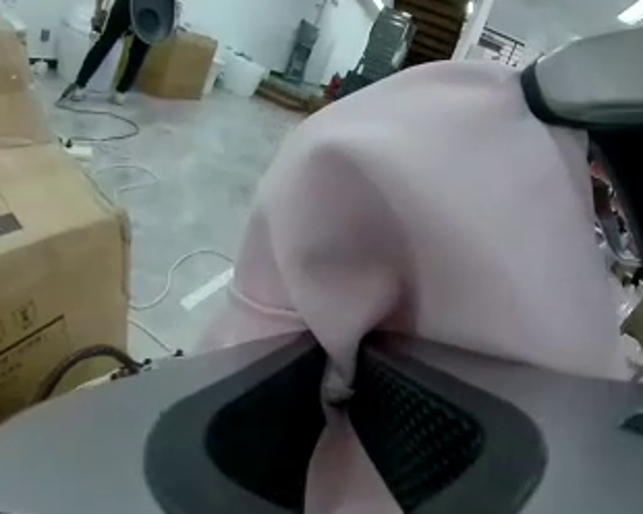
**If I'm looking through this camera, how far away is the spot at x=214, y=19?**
The camera is 283.5 centimetres from the spot at x=214, y=19.

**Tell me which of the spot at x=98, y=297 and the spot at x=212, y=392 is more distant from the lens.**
The spot at x=98, y=297 is farther.

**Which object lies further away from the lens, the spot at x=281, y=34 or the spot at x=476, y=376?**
The spot at x=281, y=34 sits farther back.

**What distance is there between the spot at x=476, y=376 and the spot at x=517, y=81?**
About 10.2 centimetres, straight-line.

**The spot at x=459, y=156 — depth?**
Approximately 9.3 centimetres.

